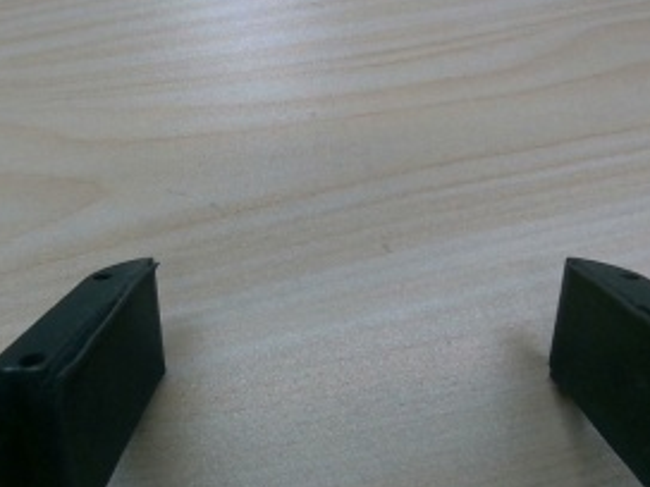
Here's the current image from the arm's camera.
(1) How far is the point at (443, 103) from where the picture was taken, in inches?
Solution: About 5.6 inches.
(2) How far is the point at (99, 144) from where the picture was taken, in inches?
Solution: About 5.2 inches.
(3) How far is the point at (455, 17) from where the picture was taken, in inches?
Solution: About 6.2 inches.
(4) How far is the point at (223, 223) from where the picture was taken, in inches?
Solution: About 4.8 inches.
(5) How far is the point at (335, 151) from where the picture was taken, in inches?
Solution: About 5.2 inches.
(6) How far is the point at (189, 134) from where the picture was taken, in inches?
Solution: About 5.3 inches.
